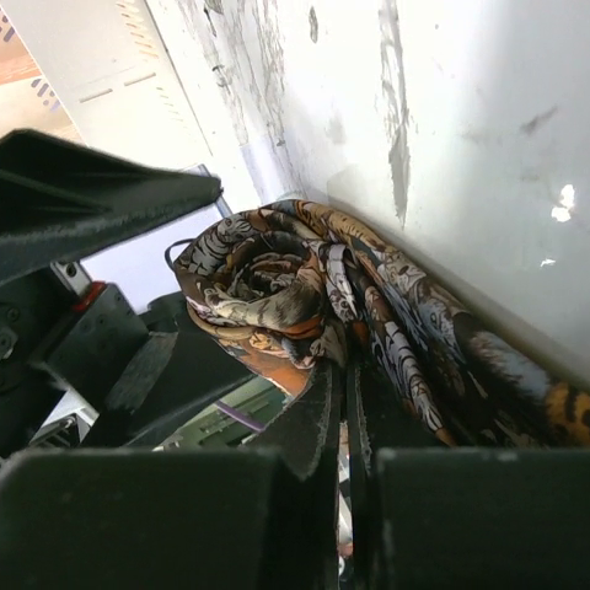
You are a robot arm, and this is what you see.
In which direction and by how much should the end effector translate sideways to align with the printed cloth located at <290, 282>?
Left 16 mm
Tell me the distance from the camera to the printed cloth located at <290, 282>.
140 mm
